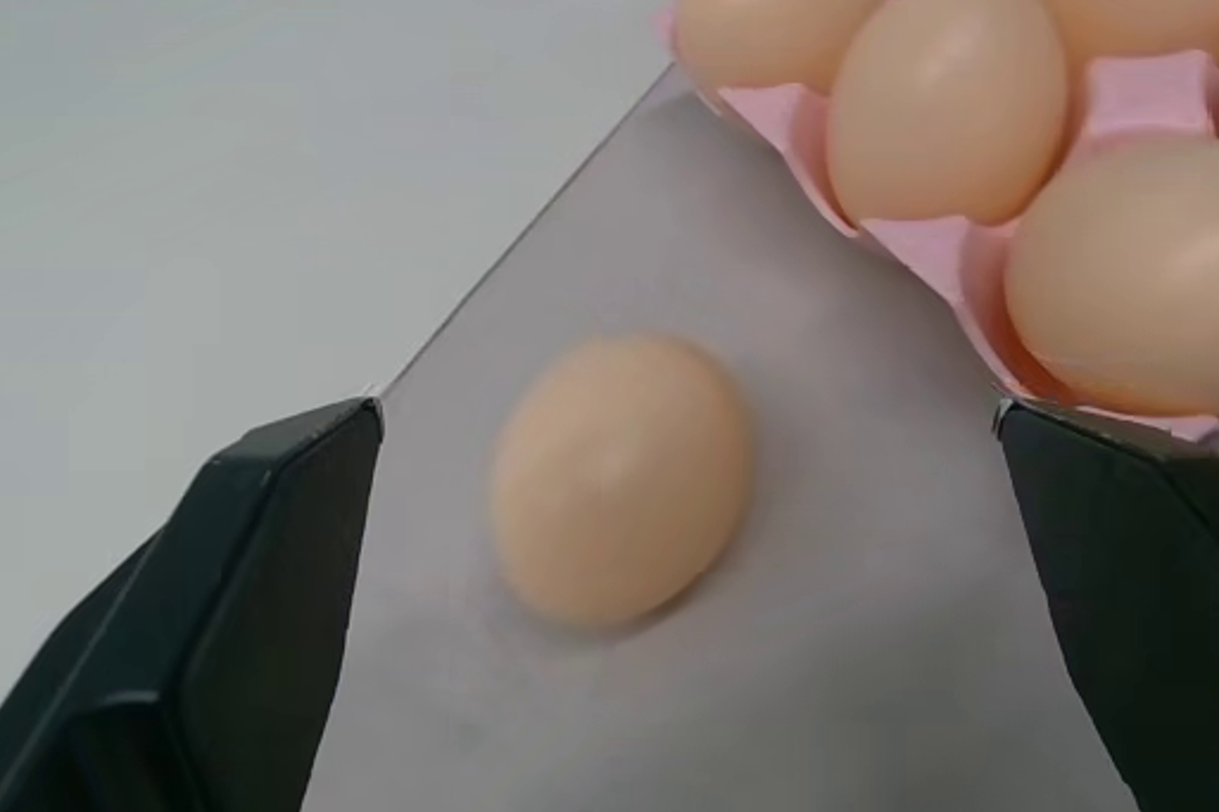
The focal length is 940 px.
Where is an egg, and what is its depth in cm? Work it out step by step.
Pixel: (621, 480)
Edges: (622, 335), (622, 627)
Span in pixels = 627 − 335 = 292 px
Actual span ≈ 4.5 cm
Distance = focal length × actual span ÷ span in pixels = 940 × 4.5 ÷ 292 = 14.5 cm
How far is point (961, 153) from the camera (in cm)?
14.4
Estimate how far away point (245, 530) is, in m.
0.070
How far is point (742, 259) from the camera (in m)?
0.191
